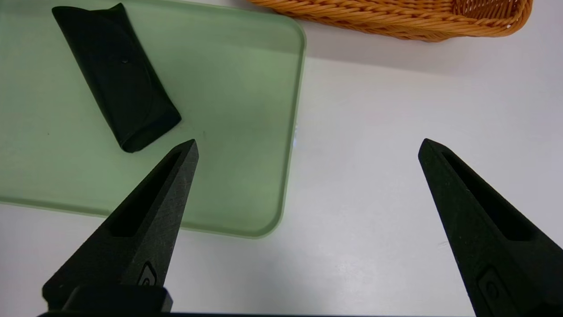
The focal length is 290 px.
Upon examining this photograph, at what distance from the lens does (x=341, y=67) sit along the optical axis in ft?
1.200

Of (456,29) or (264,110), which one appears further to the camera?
(264,110)

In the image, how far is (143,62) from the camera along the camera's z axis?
333mm

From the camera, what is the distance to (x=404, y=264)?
34.3 cm

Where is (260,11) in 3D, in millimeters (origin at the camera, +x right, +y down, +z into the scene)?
(-27, -187, 371)

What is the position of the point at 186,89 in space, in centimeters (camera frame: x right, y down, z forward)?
(-11.7, -8.5, 35.9)

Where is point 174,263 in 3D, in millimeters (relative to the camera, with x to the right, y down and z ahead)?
(-126, 124, 339)

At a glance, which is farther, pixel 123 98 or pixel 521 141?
pixel 521 141

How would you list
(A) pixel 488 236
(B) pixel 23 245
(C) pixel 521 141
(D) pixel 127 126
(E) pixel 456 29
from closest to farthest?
(A) pixel 488 236 < (E) pixel 456 29 < (D) pixel 127 126 < (B) pixel 23 245 < (C) pixel 521 141

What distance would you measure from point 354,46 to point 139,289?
0.374 metres

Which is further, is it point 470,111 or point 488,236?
point 470,111

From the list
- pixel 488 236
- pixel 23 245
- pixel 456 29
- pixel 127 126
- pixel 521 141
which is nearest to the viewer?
pixel 488 236

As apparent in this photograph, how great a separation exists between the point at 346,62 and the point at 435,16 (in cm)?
11.1

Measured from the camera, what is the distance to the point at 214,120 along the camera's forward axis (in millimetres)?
355

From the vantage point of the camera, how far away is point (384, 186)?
13.85 inches

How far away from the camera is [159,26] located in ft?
1.198

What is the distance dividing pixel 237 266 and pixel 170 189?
0.277 metres

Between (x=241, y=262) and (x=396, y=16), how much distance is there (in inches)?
12.25

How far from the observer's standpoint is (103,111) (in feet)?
1.060

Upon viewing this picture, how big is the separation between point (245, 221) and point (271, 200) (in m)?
0.039

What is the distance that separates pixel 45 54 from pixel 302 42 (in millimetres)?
320

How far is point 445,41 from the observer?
0.371m

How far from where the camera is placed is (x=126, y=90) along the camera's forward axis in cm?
32.1
